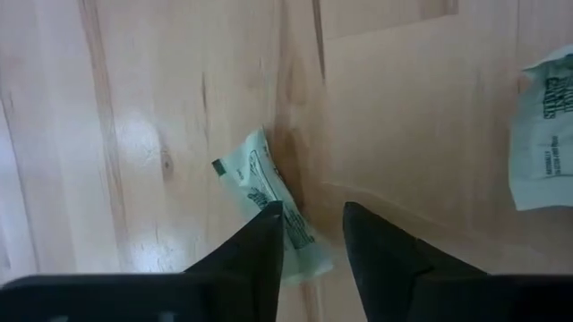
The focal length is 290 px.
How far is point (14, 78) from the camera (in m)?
0.188
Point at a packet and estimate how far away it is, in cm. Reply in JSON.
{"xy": [542, 124], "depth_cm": 8.0}
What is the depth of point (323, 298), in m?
0.117
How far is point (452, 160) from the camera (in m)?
0.092
